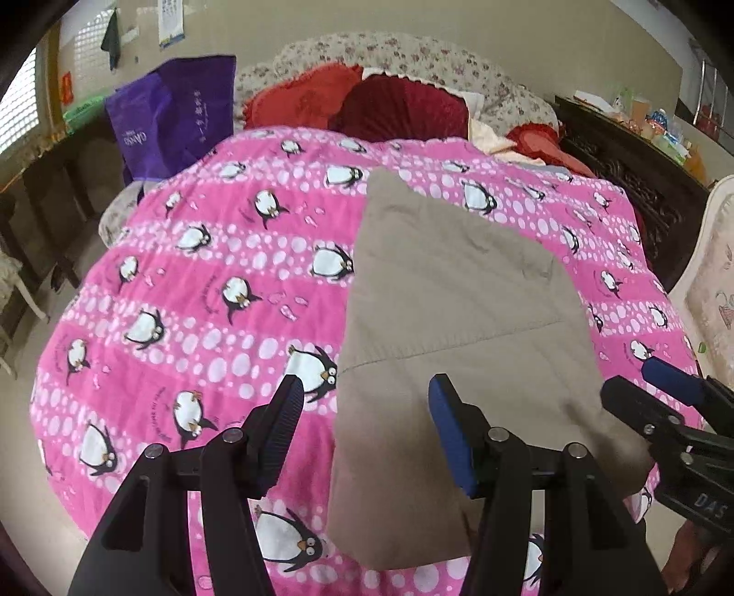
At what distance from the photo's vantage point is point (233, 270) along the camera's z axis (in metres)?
0.293

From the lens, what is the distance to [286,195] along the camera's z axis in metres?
0.348

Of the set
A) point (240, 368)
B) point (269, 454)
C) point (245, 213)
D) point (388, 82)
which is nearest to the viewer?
point (269, 454)

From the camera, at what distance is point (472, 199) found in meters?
0.348

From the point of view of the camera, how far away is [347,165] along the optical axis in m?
0.360

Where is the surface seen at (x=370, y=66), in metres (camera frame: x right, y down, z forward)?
(0.012, -0.811, 0.692)

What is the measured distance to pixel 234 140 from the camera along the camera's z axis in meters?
0.431

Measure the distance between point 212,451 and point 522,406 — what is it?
0.159 meters

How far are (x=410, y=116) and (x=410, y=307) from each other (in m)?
0.713

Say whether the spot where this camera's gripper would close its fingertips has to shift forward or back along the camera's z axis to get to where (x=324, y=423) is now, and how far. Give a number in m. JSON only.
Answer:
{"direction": "forward", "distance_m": 0.073}

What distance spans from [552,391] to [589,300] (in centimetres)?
28.1

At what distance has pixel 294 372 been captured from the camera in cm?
22.8

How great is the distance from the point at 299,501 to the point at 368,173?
0.373 meters

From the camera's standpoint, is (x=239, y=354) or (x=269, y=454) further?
(x=239, y=354)

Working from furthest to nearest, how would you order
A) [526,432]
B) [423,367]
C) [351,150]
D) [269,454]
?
[351,150] → [423,367] → [526,432] → [269,454]

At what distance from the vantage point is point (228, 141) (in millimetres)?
434

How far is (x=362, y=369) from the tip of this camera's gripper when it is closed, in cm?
4.6

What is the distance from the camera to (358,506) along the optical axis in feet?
0.392

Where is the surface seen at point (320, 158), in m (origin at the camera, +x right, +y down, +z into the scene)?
(-0.071, -0.230, 0.388)

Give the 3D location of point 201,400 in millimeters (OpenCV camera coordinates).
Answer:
(-142, 80, 202)

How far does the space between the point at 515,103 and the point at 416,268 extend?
1.013 m

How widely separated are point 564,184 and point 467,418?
673mm

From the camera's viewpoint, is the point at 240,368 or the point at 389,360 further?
the point at 240,368

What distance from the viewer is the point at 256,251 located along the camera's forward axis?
0.310m

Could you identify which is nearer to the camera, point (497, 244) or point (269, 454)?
point (269, 454)

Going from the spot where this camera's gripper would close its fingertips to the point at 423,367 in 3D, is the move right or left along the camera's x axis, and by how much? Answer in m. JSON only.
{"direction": "right", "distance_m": 0.036}

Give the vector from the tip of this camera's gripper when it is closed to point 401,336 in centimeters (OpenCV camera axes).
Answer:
(2.3, -1.5, 5.7)
